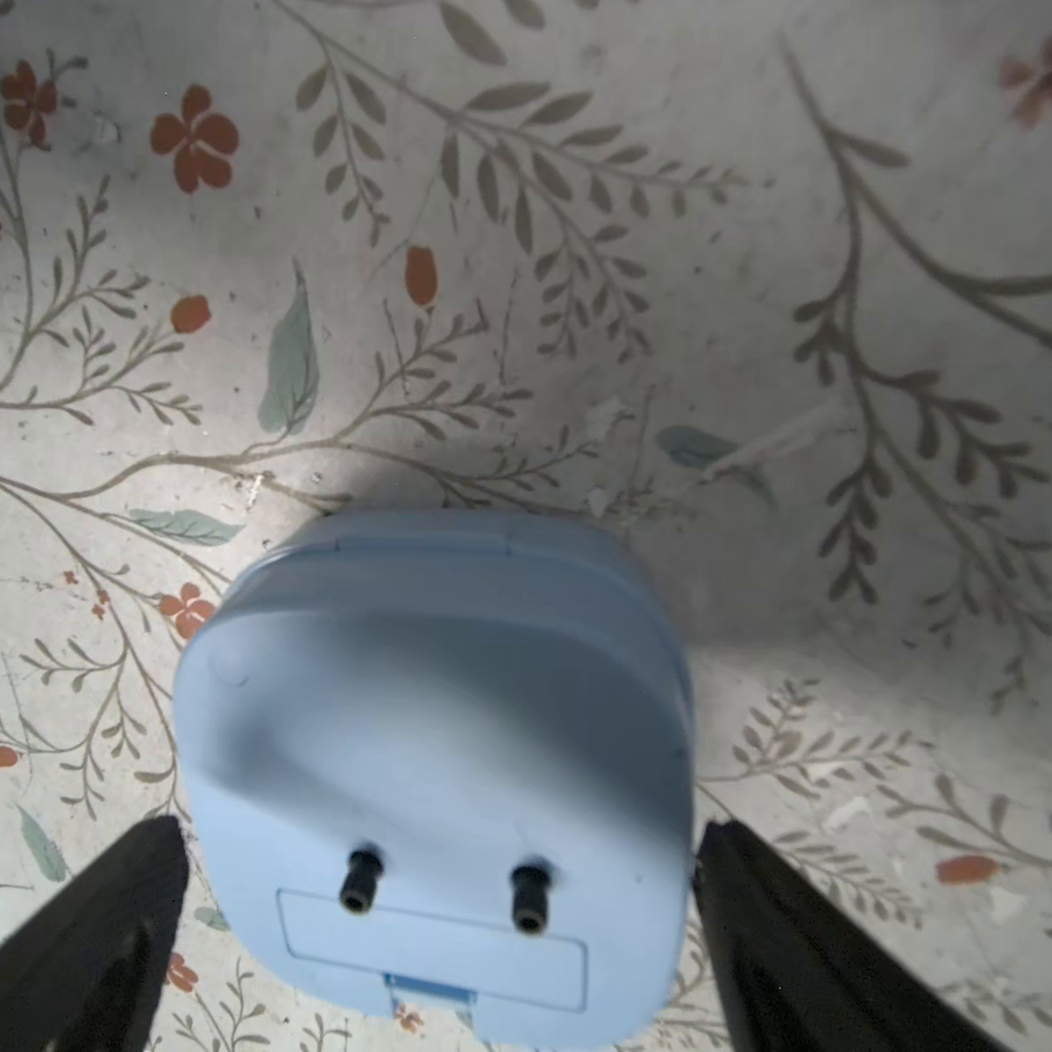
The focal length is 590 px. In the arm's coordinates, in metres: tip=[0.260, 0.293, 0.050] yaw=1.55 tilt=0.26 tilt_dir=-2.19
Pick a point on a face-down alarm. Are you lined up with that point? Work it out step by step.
Face-down alarm: pixel (440, 711)
Where the gripper would land: (454, 831)
Error right in the image ~ -0.001 m
Error up in the image ~ 0.022 m
Image right, in the arm's axes = (cos(yaw), sin(yaw)) = (cos(1.55), sin(1.55)) = (0.021, 1.000)
Image up, in the arm's axes = (-sin(yaw), cos(yaw)) = (-1.000, 0.021)
Move = error right * image right + error up * image up = -0.001 * (0.021, 1.000) + 0.022 * (-1.000, 0.021) = (-0.022, -0.001) m
Target = tip + move = (0.260, 0.293) + (-0.022, -0.001) = (0.238, 0.292) m
Length of the move = sqrt((-0.022)**2 + (-0.001)**2) = 0.022 m
Lined up (within 0.02 m)? 0.022 >= 0.02, so no
